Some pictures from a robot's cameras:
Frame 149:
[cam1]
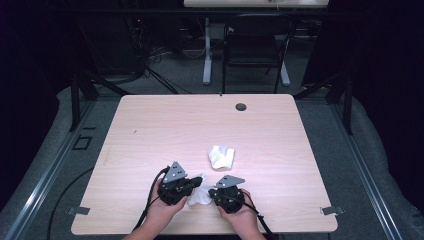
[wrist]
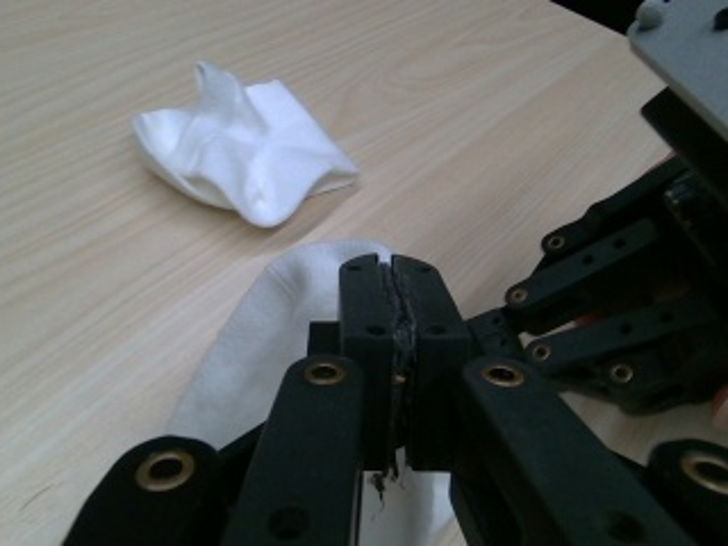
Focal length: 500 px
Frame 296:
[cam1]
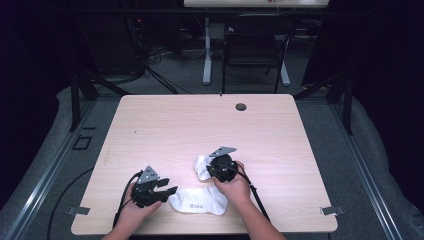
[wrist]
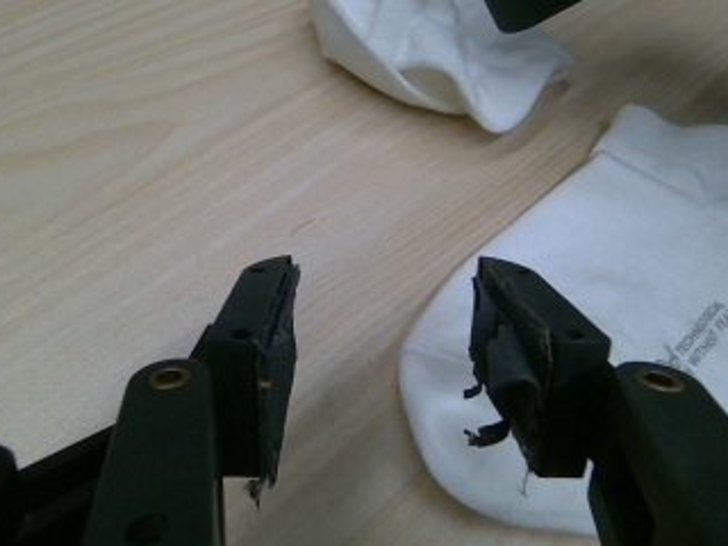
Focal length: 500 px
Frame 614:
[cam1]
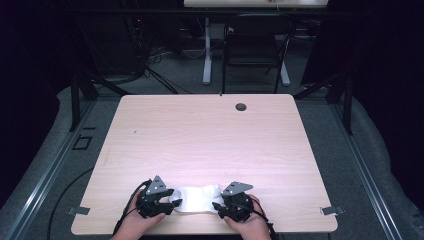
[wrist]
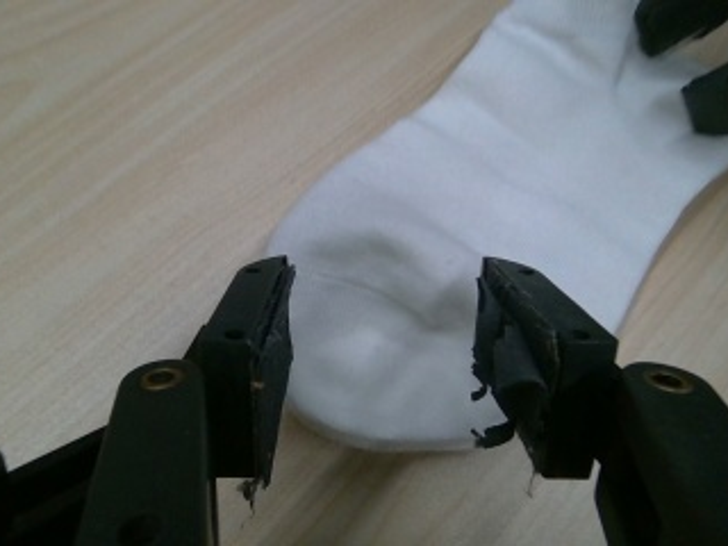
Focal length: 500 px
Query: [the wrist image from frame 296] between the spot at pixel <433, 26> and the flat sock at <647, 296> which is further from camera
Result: the spot at pixel <433, 26>
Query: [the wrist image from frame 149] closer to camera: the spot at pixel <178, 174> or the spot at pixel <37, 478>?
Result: the spot at pixel <37, 478>
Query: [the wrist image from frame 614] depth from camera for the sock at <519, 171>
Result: 141 mm
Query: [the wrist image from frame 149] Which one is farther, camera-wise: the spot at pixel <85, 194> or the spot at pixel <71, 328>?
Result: the spot at pixel <85, 194>
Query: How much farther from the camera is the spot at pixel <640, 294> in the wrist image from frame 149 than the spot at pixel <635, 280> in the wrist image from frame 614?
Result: 22 mm
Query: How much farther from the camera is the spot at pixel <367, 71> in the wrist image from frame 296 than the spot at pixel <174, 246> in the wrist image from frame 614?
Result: 47 mm
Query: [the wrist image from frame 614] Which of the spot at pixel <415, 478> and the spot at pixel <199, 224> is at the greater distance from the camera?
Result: the spot at pixel <199, 224>
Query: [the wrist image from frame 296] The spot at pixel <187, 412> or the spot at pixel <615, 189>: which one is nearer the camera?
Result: the spot at pixel <187, 412>
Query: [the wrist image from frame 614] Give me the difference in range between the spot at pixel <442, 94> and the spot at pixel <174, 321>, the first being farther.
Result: 38 mm
